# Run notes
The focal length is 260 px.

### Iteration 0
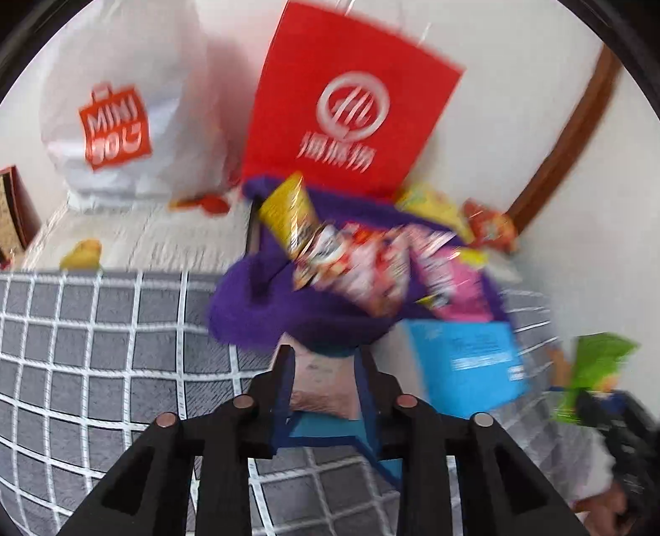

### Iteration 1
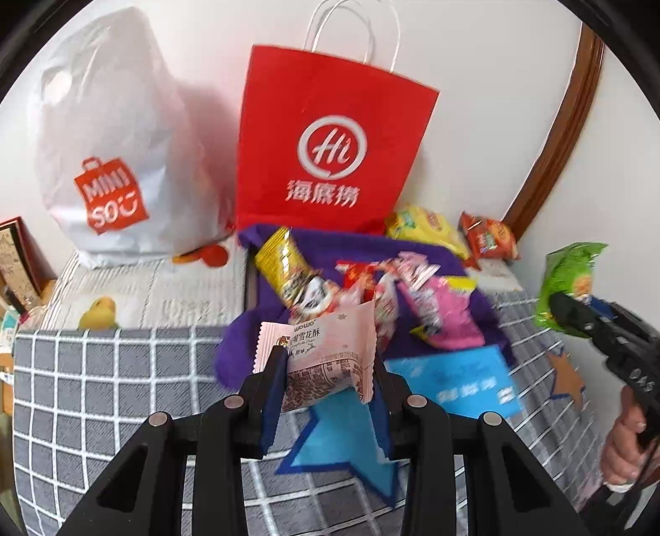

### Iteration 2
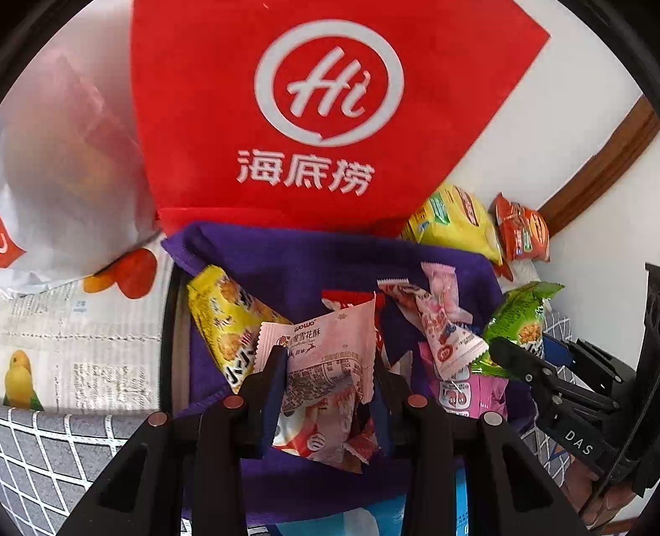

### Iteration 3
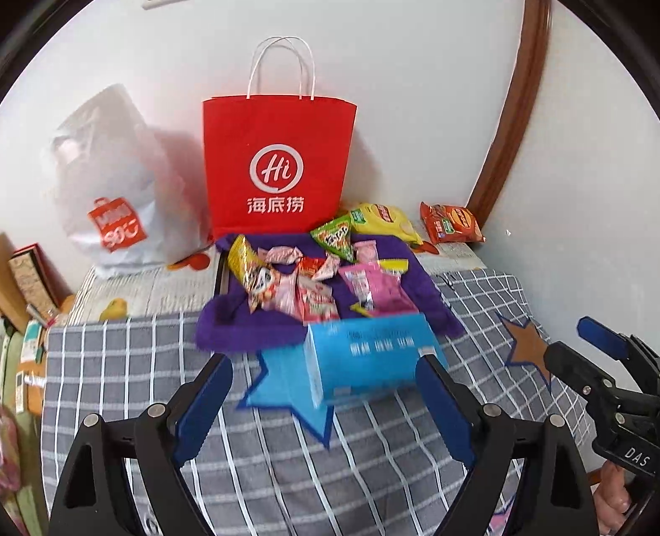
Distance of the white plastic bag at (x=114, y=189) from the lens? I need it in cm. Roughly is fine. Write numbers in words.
twenty-six centimetres

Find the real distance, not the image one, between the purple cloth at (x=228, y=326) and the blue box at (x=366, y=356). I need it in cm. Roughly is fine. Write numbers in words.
sixteen centimetres

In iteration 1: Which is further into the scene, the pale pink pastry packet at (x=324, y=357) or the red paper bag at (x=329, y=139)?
the red paper bag

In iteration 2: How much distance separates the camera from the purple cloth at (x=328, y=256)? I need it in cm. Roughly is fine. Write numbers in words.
twenty-two centimetres

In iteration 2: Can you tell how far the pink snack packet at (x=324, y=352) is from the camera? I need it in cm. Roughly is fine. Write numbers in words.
eleven centimetres

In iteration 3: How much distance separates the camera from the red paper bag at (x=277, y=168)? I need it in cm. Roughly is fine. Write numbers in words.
thirty-eight centimetres

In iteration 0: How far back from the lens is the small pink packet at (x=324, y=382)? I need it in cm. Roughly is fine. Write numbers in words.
sixteen centimetres

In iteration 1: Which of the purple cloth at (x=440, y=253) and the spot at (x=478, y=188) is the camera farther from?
the spot at (x=478, y=188)

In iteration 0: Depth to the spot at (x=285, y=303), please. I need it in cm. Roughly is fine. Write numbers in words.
twenty-two centimetres

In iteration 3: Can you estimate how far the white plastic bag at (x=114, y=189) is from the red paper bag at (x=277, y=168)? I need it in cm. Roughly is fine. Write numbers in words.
twenty-five centimetres

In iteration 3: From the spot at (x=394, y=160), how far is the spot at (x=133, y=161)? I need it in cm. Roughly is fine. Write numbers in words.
fifty-one centimetres

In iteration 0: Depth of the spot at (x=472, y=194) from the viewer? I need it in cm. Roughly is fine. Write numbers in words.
fifty-four centimetres

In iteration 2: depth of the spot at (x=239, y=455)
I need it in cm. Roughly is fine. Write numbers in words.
six centimetres

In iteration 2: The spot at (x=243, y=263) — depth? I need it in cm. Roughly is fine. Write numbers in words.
twenty centimetres

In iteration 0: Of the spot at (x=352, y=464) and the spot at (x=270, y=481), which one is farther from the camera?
the spot at (x=352, y=464)

